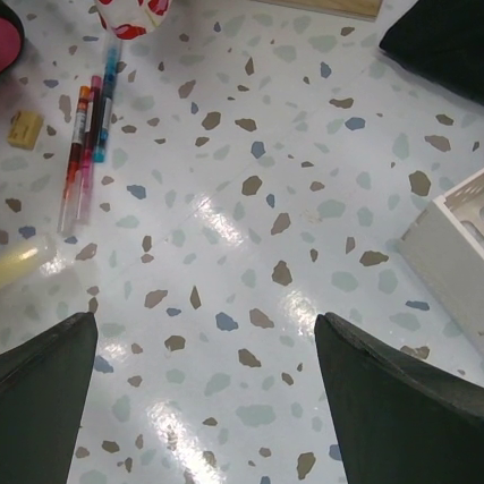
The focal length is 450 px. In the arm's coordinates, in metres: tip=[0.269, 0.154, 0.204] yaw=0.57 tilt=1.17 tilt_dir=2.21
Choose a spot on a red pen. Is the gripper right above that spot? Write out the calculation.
Red pen: at (70, 194)
Going straight down, the gripper lands at: (247, 365)
Gap right in the image: about -0.149 m
Gap up in the image: about 0.148 m
Image right, in the arm's axes = (cos(yaw), sin(yaw)) = (cos(0.57), sin(0.57)) = (0.842, 0.540)
Image up, in the arm's axes = (-sin(yaw), cos(yaw)) = (-0.540, 0.842)
Move = gap right * image right + gap up * image up = -0.149 * (0.842, 0.540) + 0.148 * (-0.540, 0.842) = (-0.205, 0.044) m
Goal = tip + move = (0.269, 0.154) + (-0.205, 0.044) = (0.064, 0.198) m
Length of the move = sqrt((-0.205)^2 + 0.044^2) = 0.210 m
Lined up (within 0.02 m)? 0.210 >= 0.02, so no
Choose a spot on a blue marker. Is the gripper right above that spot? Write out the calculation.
Blue marker: at (99, 149)
Going straight down, the gripper lands at: (247, 365)
Gap right in the image: about -0.123 m
Gap up in the image: about 0.186 m
Image right, in the arm's axes = (cos(yaw), sin(yaw)) = (cos(0.57), sin(0.57)) = (0.842, 0.540)
Image up, in the arm's axes = (-sin(yaw), cos(yaw)) = (-0.540, 0.842)
Move = gap right * image right + gap up * image up = -0.123 * (0.842, 0.540) + 0.186 * (-0.540, 0.842) = (-0.204, 0.090) m
Goal = tip + move = (0.269, 0.154) + (-0.204, 0.090) = (0.065, 0.244) m
Length of the move = sqrt((-0.204)^2 + 0.090^2) = 0.223 m
Lined up (within 0.02 m)? 0.223 >= 0.02, so no
